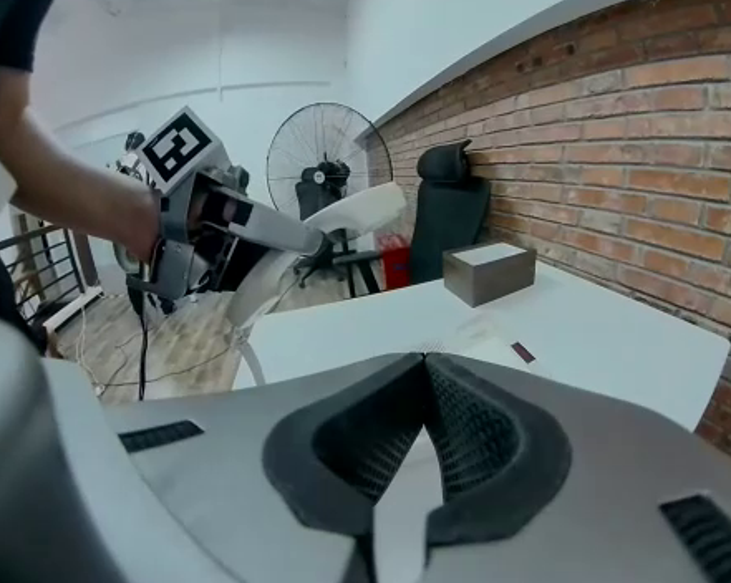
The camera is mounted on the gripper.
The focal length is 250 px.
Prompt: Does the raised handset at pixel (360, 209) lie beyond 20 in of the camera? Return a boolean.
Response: false

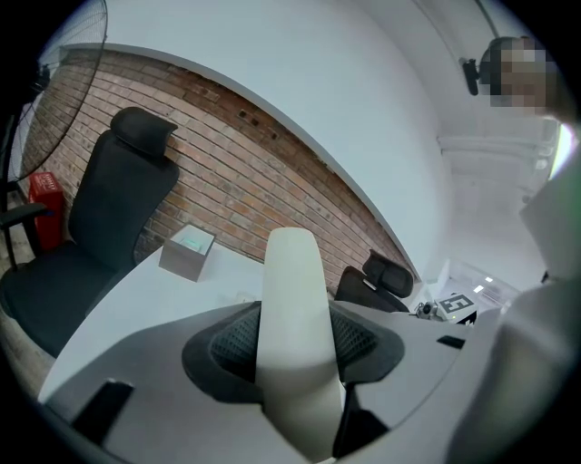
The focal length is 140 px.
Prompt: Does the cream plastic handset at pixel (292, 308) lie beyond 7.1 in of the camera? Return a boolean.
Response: false

